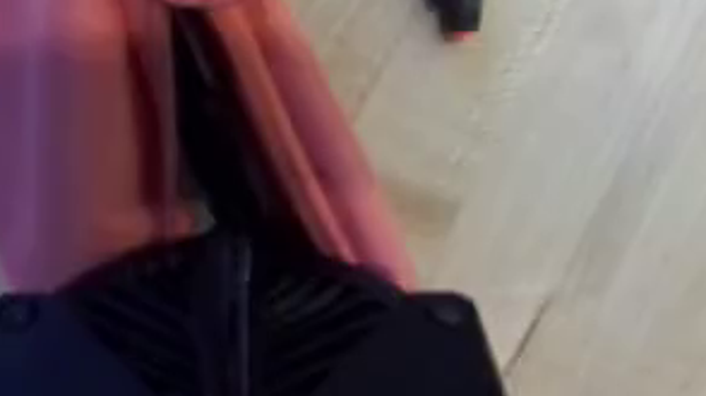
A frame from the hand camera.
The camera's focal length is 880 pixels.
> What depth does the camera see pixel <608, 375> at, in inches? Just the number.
12.8
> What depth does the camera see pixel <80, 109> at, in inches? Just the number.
7.0
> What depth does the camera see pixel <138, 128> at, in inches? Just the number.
7.1
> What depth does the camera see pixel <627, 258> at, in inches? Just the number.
12.5
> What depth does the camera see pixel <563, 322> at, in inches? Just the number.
12.4
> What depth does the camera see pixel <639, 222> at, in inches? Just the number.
12.5
